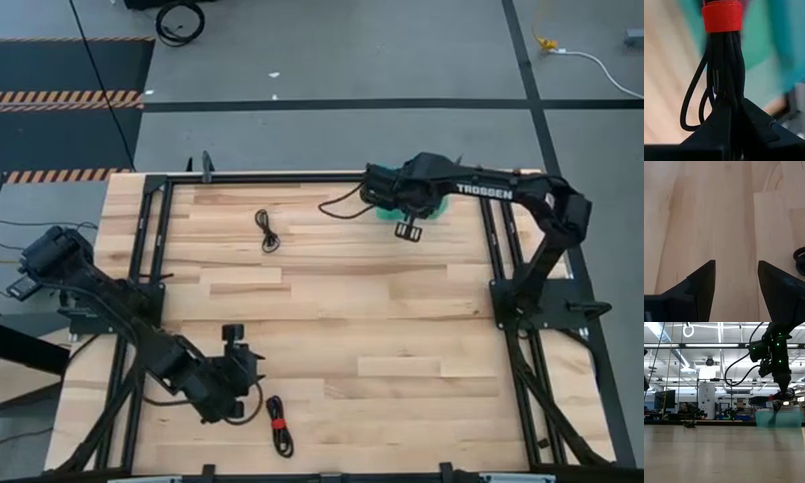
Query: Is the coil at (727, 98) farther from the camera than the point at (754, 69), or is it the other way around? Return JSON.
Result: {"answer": "point at (754, 69)"}
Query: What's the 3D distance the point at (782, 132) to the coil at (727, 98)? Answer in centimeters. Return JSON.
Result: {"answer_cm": 3.8}
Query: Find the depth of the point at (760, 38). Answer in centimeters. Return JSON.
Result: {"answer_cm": 28.4}
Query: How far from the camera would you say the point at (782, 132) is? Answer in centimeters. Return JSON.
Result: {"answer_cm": 6.7}
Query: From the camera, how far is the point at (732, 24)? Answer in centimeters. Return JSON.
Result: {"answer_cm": 9.0}
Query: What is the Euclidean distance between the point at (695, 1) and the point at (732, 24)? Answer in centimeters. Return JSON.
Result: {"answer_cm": 15.1}
